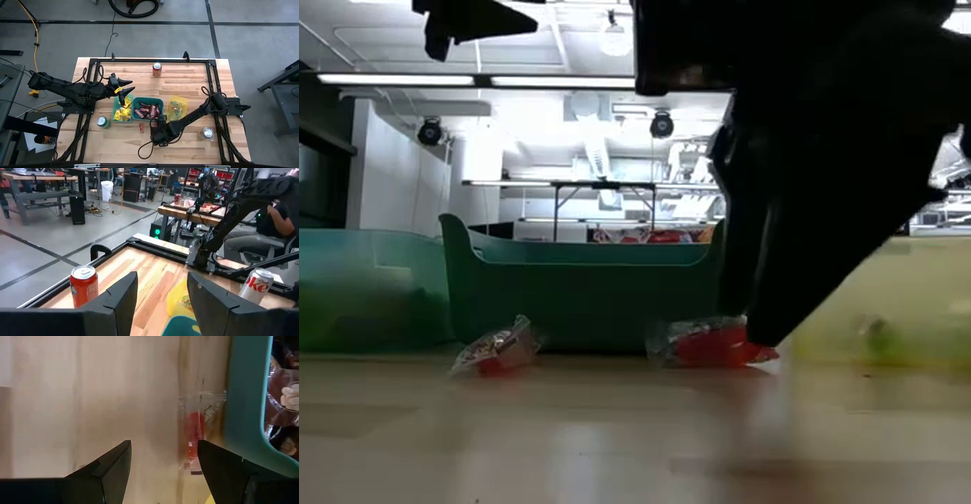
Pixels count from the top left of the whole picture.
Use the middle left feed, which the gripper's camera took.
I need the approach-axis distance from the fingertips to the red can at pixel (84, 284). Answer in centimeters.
21.6
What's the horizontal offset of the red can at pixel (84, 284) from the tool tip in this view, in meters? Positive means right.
-0.169
